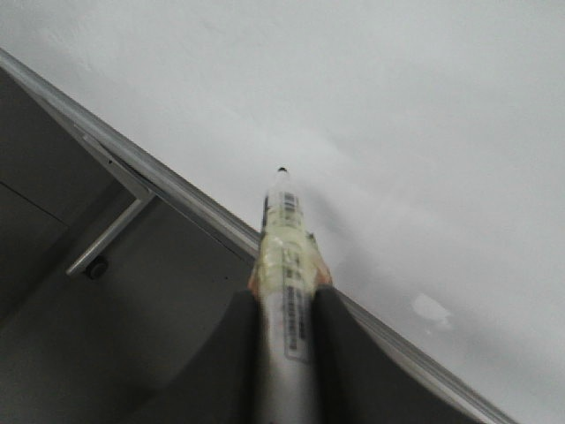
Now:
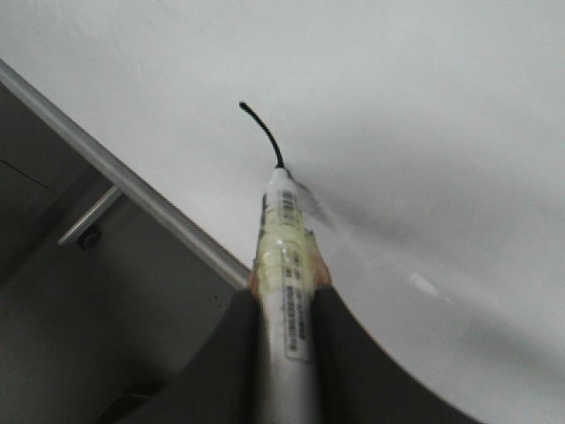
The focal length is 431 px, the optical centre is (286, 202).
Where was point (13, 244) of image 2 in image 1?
[22, 275]
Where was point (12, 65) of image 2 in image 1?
[60, 87]
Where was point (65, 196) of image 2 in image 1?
[74, 227]
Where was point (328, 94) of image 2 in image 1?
[343, 82]
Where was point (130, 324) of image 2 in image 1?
[137, 351]
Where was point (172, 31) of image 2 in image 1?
[214, 45]
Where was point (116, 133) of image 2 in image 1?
[156, 137]
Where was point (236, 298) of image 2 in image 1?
on the gripper
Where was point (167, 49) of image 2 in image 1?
[209, 60]
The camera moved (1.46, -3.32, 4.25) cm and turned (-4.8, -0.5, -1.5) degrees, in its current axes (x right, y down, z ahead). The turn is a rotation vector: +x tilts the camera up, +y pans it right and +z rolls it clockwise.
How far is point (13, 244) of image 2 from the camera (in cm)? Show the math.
In image 1: (22, 275)
Lens distortion: small
Corrected for the turn = (22, 275) rotated by (4.8, 0.5, 1.5) degrees = (28, 231)
Shift in x = 28 − 13 = 15 px
Pixels from centre = 28 − 286 = -258 px
Depth = (focal length × move right − pixels from centre × move ahead) ÷ shift = (431 × 1.46 − (-258) × 4.25) ÷ 15 = (629.26 − (-1096.5)) ÷ 15 = 1725.76 ÷ 15 = 115.1 cm
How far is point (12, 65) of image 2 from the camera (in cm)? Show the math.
In image 1: (60, 87)
Lens distortion: small
Corrected for the turn = (60, 87) rotated by (4.8, 0.5, 1.5) degrees = (62, 42)
Shift in x = 62 − 12 = 50 px
Pixels from centre = 62 − 286 = -224 px
Depth = (focal length × move right − pixels from centre × move ahead) ÷ shift = (431 × 1.46 − (-224) × 4.25) ÷ 50 = (629.26 − (-952)) ÷ 50 = 1581.26 ÷ 50 = 31.6 cm
